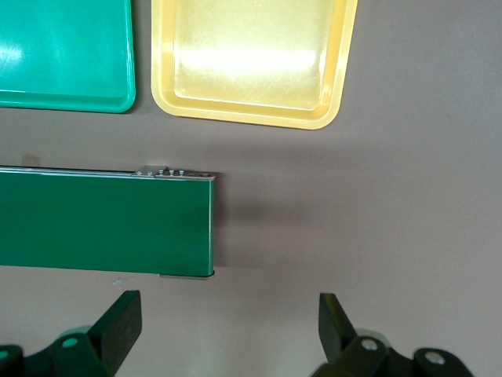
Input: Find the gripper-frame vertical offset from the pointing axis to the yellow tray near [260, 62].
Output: Move the gripper 21.0 centimeters up.
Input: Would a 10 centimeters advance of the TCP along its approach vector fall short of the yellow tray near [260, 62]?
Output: yep
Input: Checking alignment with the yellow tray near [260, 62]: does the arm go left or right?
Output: Right, I think.
